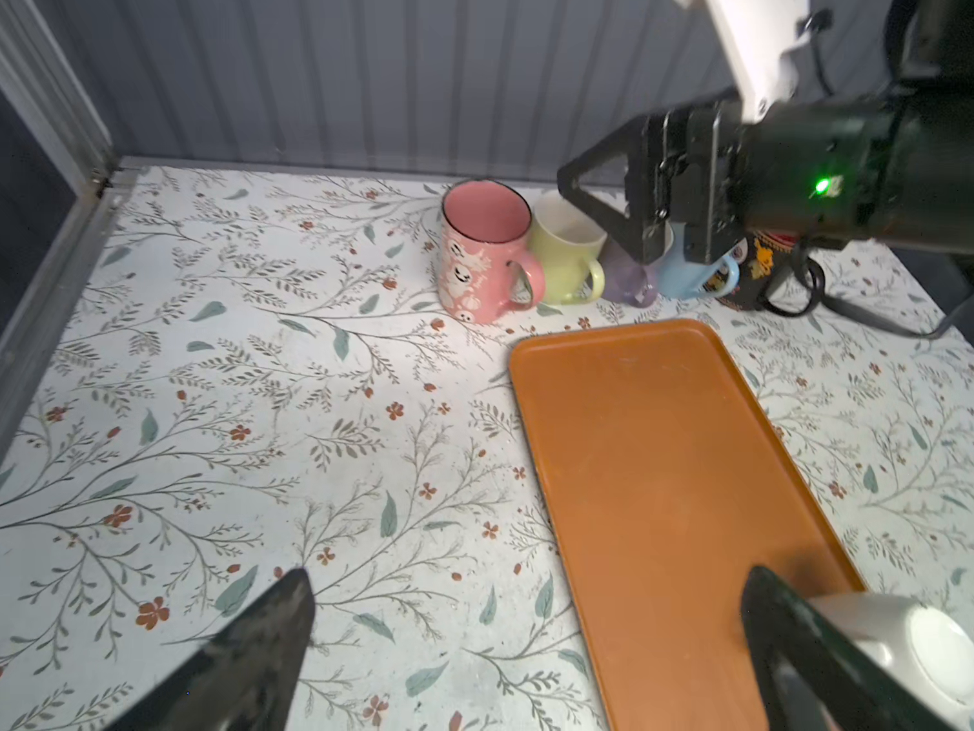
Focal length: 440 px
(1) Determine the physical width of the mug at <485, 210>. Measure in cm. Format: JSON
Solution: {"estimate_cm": 8.4}
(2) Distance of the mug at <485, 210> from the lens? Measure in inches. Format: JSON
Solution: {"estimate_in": 17.6}
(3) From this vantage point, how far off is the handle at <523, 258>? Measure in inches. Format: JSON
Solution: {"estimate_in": 15.7}
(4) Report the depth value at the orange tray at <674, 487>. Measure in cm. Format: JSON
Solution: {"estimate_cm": 42.0}
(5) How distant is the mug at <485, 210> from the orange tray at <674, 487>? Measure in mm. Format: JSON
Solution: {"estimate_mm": 319}
